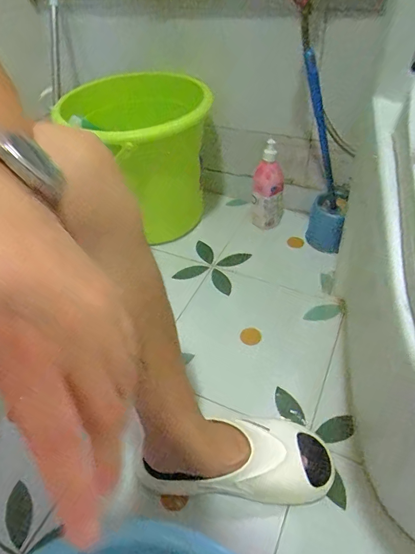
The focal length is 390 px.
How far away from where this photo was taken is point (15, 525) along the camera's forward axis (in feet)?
1.75

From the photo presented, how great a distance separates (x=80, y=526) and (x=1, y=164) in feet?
0.58

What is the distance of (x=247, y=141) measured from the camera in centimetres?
91.6

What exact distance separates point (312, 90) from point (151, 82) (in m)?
0.40

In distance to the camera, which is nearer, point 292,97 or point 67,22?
point 292,97

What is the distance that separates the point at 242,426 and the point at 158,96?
0.75 m

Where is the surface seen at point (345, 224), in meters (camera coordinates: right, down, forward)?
(0.310, -0.119, 0.864)

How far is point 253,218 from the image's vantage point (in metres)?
0.95

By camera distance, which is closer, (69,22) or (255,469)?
(255,469)

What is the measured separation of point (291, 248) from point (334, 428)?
1.387 feet

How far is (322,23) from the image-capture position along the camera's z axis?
2.334 feet

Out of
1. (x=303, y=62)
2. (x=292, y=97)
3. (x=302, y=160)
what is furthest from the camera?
(x=302, y=160)

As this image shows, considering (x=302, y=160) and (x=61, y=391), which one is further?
(x=302, y=160)

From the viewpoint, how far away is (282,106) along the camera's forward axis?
0.85 m

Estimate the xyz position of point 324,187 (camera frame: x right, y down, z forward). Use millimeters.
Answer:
(278, -213, 914)

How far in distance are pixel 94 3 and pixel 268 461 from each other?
3.551ft

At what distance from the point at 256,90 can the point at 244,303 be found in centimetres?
50.6

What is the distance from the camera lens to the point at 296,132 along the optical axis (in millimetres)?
851

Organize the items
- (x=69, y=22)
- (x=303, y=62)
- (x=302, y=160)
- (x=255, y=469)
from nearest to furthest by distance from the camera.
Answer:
1. (x=255, y=469)
2. (x=303, y=62)
3. (x=302, y=160)
4. (x=69, y=22)

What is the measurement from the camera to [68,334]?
17.7 cm

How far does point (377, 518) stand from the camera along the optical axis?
518mm

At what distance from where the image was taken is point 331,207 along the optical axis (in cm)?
88.3

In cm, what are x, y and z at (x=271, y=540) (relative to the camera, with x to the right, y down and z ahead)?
(8.6, 35.2, 52.0)
